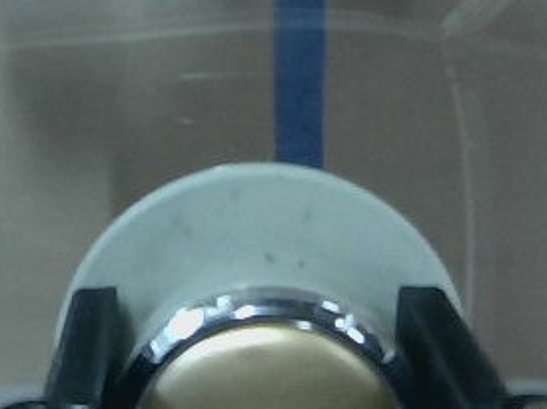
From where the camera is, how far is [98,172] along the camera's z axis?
0.643 ft

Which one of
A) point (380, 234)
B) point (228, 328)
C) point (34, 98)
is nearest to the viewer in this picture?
point (228, 328)

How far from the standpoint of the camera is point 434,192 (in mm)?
204

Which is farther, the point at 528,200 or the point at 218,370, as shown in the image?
the point at 528,200

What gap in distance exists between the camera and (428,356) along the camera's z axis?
0.458ft

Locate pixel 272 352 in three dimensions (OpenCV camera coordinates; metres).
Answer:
(0.000, 0.021, 0.134)

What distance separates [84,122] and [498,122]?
86 millimetres

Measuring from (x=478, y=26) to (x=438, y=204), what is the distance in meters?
0.04

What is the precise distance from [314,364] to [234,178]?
0.04 metres

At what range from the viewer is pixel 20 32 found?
184 millimetres

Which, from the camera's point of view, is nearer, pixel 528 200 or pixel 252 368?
pixel 252 368

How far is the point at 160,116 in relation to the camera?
0.19m

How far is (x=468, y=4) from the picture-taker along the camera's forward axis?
0.19 metres

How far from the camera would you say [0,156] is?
7.60 inches

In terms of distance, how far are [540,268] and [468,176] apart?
0.03 m

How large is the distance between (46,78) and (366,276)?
0.262ft

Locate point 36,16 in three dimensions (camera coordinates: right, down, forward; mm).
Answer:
(-48, -38, 183)

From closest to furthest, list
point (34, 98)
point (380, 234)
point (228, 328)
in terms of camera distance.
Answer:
1. point (228, 328)
2. point (380, 234)
3. point (34, 98)

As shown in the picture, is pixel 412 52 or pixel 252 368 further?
pixel 412 52

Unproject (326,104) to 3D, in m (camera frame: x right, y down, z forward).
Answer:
(0.011, -0.021, 0.195)

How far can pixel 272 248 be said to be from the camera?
0.15 m

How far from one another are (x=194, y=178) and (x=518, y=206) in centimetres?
8.2

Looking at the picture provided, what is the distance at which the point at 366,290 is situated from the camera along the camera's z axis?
0.494ft
